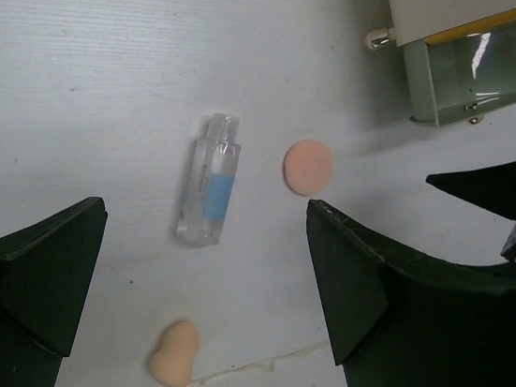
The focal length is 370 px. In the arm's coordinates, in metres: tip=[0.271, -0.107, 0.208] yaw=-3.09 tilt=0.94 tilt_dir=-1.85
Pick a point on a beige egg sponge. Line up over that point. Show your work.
Beige egg sponge: pixel (170, 363)
Spot straight below the gripper: (122, 180)
Error right in the picture: about 0.039 m
Error up in the picture: about -0.163 m
Picture right, in the arm's axes = (cos(yaw), sin(yaw)) = (cos(-3.09), sin(-3.09)) = (-0.999, -0.052)
Picture up, in the arm's axes = (-sin(yaw), cos(yaw)) = (0.052, -0.999)
Move = error right * picture right + error up * picture up = 0.039 * (-0.999, -0.052) + (-0.163) * (0.052, -0.999) = (-0.047, 0.161) m
Target = tip + move = (0.271, -0.107) + (-0.047, 0.161) = (0.224, 0.054) m
Distance to move = sqrt((-0.047)^2 + 0.161^2) = 0.168 m
Lined up to begin with (within 0.02 m)? 0.168 >= 0.02, so no
